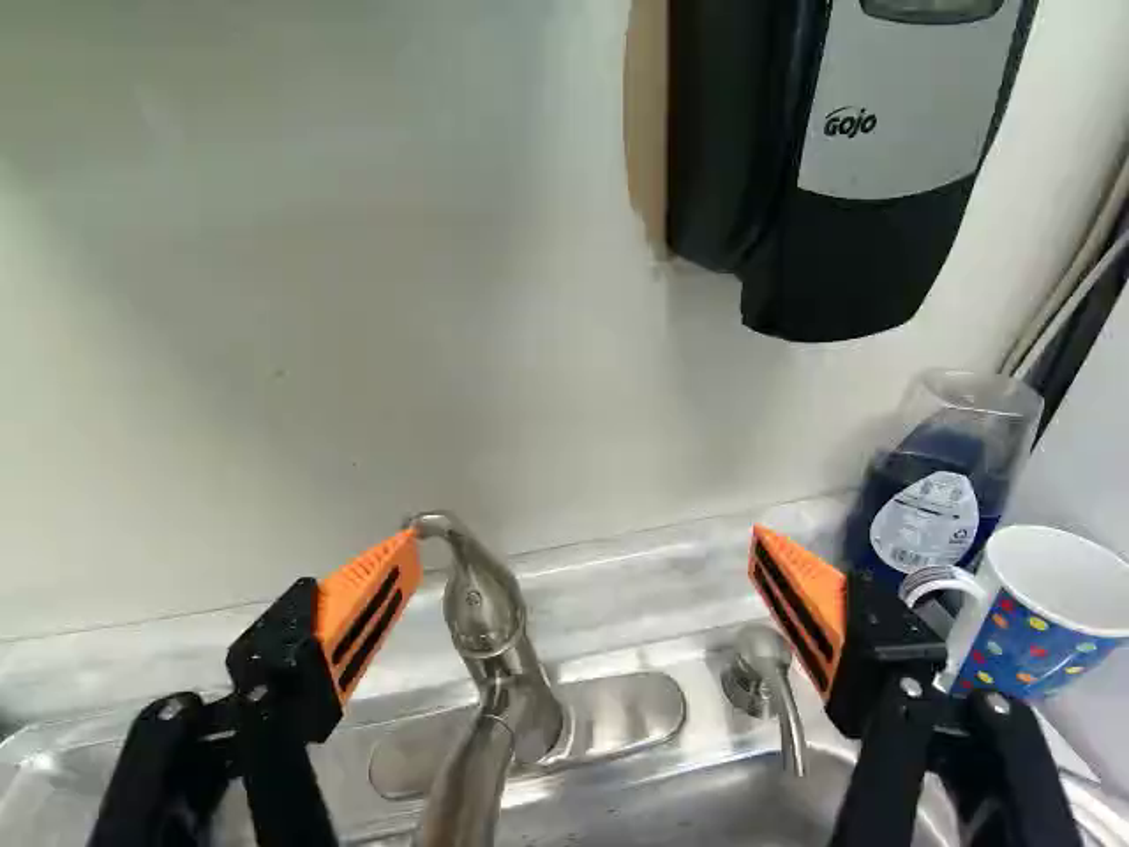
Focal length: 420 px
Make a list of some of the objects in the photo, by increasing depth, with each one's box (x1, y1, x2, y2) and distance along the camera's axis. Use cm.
- silver faucet: [406, 512, 564, 847]; 26.6 cm
- blue dish soap bottle: [841, 371, 1043, 589]; 30.4 cm
- silver faucet: [722, 623, 806, 776]; 34.8 cm
- metal sink: [0, 517, 1129, 847]; 41.7 cm

